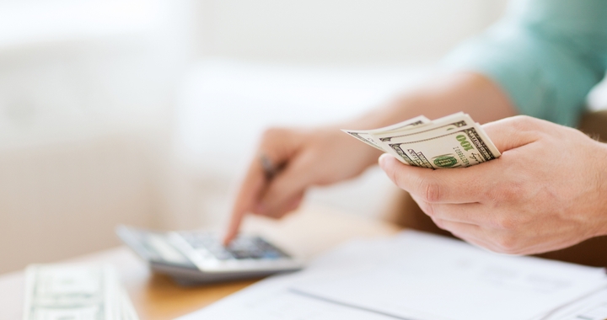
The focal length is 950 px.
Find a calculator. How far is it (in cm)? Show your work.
Location: (206, 254)
Edge pixels: (118, 236), (302, 266)
Apparent span = √((302 - 118)² + (266 - 236)²) = 186 px
Physical span ≈ 16.0 cm
Distance = focal length · physical span / apparent span = 950 · 16.0 / 186 = 81.7 cm
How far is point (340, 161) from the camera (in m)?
0.879
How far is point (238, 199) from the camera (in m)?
0.870
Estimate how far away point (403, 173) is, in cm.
66.0
